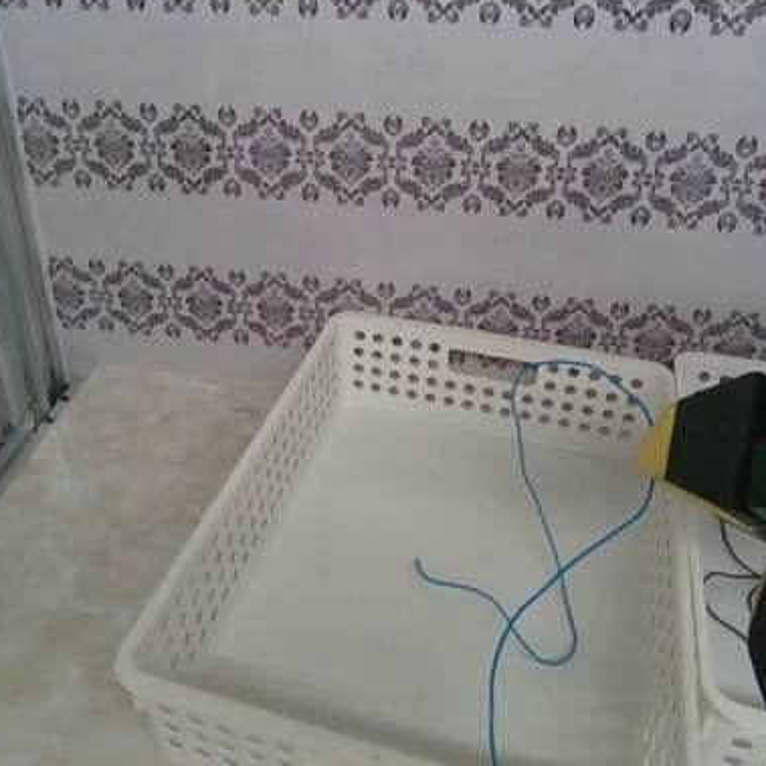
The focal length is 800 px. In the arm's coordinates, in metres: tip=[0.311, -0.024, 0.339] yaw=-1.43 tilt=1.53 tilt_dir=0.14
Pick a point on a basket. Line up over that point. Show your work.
Basket: at (223, 560)
Where the gripper would land: below the picture
Offset right in the picture ≈ -0.065 m
Offset up in the picture ≈ 0.264 m
Picture right, in the arm's axes = (cos(yaw), sin(yaw)) = (cos(-1.43), sin(-1.43)) = (0.140, -0.990)
Picture up, in the arm's axes = (-sin(yaw), cos(yaw)) = (0.990, 0.140)
Move = offset right * picture right + offset up * picture up = -0.065 * (0.140, -0.990) + 0.264 * (0.990, 0.140) = (0.252, 0.101) m
New position = tip + move = (0.311, -0.024) + (0.252, 0.101) = (0.563, 0.077) m
Length of the move = sqrt(0.252^2 + 0.101^2) = 0.271 m
Lined up before moving (within 0.02 m)? 0.271 >= 0.02, so no
